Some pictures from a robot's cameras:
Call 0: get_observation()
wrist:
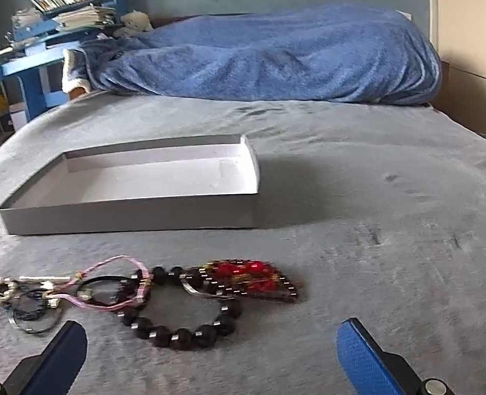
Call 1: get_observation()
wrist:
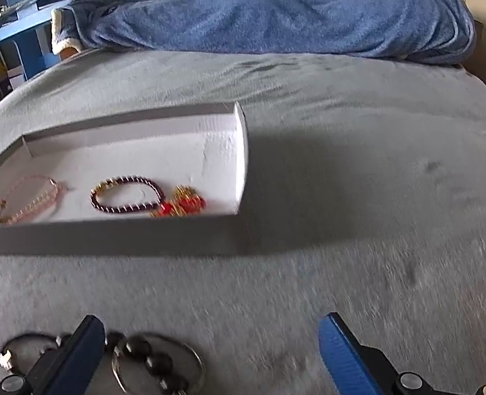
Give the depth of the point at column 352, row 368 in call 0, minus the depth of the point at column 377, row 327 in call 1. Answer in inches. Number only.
-2.5

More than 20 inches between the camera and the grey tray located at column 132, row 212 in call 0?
No.

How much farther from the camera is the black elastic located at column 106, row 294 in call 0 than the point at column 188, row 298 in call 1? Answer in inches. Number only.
1.5

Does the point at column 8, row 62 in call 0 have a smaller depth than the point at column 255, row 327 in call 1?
No.

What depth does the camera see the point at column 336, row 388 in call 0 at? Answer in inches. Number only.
5.9

